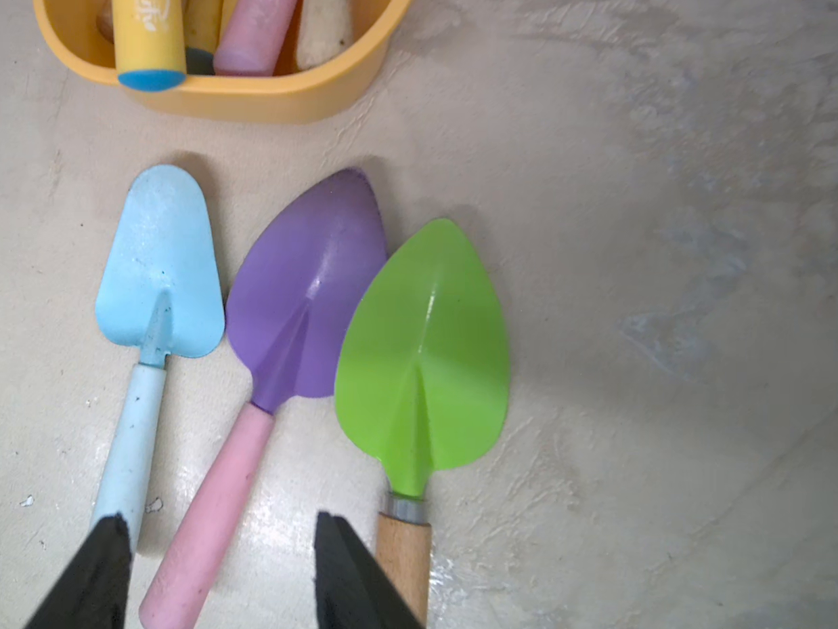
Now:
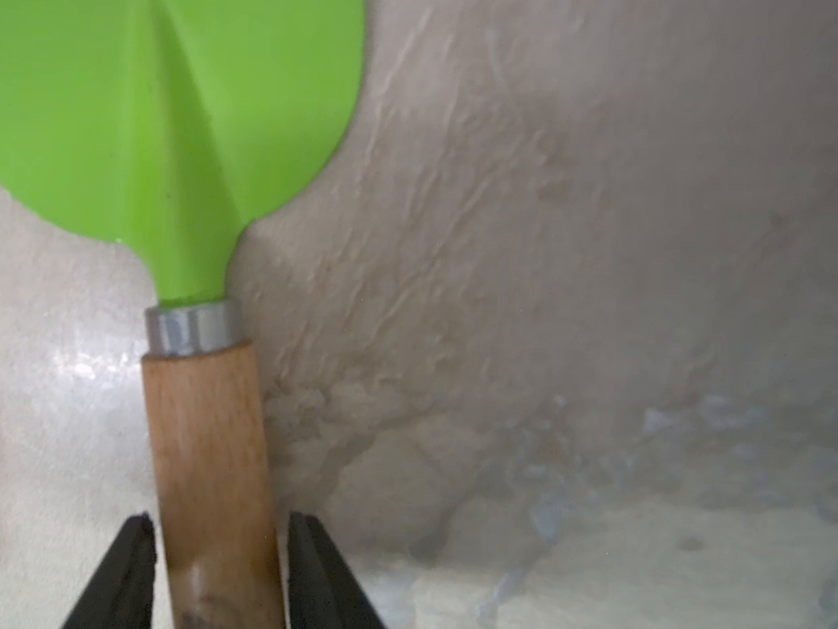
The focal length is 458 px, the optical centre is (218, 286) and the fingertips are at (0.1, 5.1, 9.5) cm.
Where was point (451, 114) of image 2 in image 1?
[534, 459]
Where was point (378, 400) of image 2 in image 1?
[476, 575]
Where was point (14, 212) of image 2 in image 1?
[323, 421]
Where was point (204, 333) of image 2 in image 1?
[411, 513]
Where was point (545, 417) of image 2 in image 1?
[559, 614]
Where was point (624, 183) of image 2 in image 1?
[605, 516]
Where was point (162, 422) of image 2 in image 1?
[386, 547]
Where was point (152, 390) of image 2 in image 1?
[381, 529]
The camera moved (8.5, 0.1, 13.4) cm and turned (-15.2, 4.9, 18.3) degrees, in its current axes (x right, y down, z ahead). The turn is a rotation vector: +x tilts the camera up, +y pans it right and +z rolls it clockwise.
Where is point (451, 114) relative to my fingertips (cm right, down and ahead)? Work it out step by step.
Match in image 1: (534, 459)
Lens distortion: small, but non-square pixels can throw off triangulation
Depth ≈ 8.2 cm
Right of the camera ≈ 4.2 cm
Down from the camera ≈ -2.9 cm
Offset = (right, down, depth) - fingertips = (4.2, -2.9, 8.2) - (0.1, 5.1, 9.5) = (4.1, -8.0, -1.3) cm
Would the fingertips close on that exact spot? no
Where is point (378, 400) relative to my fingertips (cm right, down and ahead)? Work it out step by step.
Match in image 1: (476, 575)
Lens distortion: small
Without the rotation = (476, 575) rotated by (15.2, -4.9, -18.3) degrees = (454, 346)
Parallax in x = 454 - 378 = 76 px
Pixels from centre = 454 - 218 = 236 px
Depth = (focal length · move right - pixels from centre · move ahead) / parallax = (458 · 8.5 - 236 · 13.4) / 76 = (3893 - 3162.4) / 76 = 730.6 / 76 = 9.6 cm
Right of the camera ≈ 3.4 cm
Down from the camera ≈ 2.2 cm
Offset = (right, down, depth) - fingertips = (3.4, 2.2, 9.6) - (0.1, 5.1, 9.5) = (3.3, -2.9, 0.1) cm
Would the fingertips close on that exact spot? no
